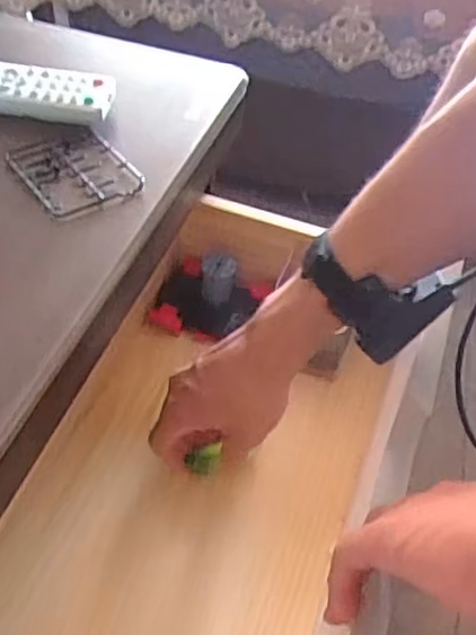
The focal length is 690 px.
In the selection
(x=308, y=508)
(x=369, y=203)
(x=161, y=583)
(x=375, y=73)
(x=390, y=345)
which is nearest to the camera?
(x=369, y=203)

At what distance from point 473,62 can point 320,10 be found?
408 millimetres

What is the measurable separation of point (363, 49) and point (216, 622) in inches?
28.64

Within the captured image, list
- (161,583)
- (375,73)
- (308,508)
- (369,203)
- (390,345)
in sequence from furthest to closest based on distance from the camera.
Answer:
(375,73)
(308,508)
(161,583)
(390,345)
(369,203)

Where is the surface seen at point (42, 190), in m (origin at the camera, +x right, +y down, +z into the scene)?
(-0.132, -0.086, 0.464)

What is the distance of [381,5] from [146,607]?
0.761 m

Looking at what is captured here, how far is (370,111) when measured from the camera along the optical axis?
3.203 ft

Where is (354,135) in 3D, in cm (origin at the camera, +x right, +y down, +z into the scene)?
(17.2, -26.8, 102.2)

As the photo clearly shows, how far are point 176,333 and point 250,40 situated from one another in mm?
489

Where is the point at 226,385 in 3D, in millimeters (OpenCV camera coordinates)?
(-8, 47, 482)

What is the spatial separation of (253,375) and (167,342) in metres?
0.206

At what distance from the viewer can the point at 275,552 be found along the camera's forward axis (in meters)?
0.590

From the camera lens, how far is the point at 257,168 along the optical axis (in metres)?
1.123

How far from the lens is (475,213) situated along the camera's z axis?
1.245 feet

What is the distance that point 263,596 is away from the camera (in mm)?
571

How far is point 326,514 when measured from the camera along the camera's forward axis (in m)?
0.609

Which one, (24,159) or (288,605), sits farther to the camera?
(288,605)

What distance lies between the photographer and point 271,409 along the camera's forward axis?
1.591 feet

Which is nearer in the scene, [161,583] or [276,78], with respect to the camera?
[161,583]

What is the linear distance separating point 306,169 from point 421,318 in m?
0.680

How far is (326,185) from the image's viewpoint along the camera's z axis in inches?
43.68

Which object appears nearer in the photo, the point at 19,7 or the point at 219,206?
the point at 219,206

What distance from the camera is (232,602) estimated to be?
562 mm
